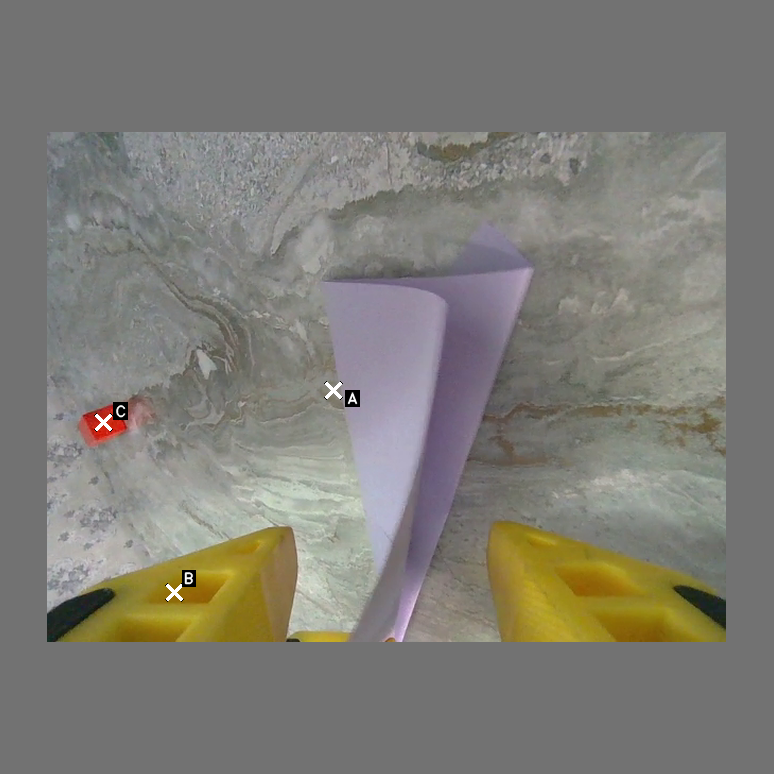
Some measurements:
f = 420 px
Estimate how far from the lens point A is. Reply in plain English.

Estimated at 0.18 m.

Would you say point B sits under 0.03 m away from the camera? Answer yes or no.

no

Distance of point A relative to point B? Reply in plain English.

That's roughly 0.11 m.

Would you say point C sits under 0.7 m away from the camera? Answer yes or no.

yes

